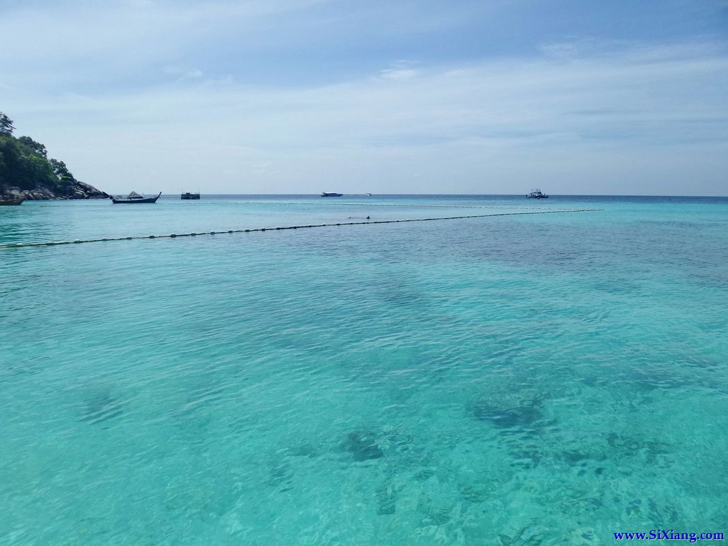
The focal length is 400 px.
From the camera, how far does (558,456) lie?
314 inches

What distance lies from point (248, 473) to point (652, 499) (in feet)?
23.3

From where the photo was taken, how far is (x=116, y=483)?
724 cm

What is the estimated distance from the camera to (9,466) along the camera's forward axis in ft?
24.9

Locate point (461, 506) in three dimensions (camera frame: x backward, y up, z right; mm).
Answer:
(-6816, -3931, 1646)

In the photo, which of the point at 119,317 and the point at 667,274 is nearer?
the point at 119,317

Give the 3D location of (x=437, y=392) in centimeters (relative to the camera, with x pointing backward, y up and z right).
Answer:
(-1031, -306, 188)

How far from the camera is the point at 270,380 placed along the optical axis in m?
11.0

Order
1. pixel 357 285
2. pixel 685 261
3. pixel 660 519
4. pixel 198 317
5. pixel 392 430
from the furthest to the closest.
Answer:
pixel 685 261, pixel 357 285, pixel 198 317, pixel 392 430, pixel 660 519

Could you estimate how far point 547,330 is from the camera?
14.7 meters

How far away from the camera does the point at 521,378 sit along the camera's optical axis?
11.0 meters

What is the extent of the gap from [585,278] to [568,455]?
18.1m

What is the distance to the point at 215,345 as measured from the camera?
1313cm

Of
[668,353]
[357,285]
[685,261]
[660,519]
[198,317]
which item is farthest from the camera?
[685,261]

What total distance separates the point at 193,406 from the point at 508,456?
715 centimetres

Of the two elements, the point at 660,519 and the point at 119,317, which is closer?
the point at 660,519

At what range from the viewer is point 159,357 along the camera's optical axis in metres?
12.2

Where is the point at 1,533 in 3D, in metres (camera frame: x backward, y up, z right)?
(-6.14, -3.96, -5.52)

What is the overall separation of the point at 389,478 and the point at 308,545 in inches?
72.8

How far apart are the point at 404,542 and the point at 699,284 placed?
79.4 feet

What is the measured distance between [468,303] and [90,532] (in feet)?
49.9

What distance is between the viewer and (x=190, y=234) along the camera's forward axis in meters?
45.7
